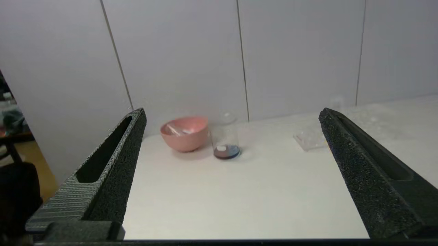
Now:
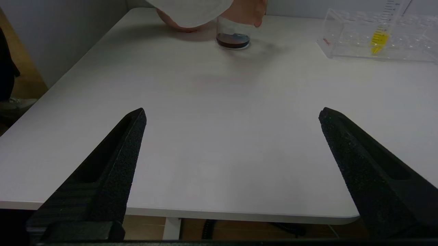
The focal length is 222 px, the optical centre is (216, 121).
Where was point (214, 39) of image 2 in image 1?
[212, 155]
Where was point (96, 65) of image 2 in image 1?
hidden
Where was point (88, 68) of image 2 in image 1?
hidden
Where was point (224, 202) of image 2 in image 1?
out of view
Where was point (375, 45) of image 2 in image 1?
hidden
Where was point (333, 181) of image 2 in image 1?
out of view
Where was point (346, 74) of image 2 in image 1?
[321, 163]
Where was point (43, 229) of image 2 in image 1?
on the gripper
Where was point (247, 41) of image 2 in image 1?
[238, 151]
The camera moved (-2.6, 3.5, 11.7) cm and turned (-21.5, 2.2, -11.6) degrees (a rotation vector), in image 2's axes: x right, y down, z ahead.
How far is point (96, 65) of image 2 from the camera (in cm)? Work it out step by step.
Match in image 1: hidden, so can't triangulate
Estimated depth ~ 40.2 cm
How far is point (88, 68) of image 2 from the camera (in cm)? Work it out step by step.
Match in image 1: hidden, so can't triangulate
Estimated depth ~ 39.4 cm
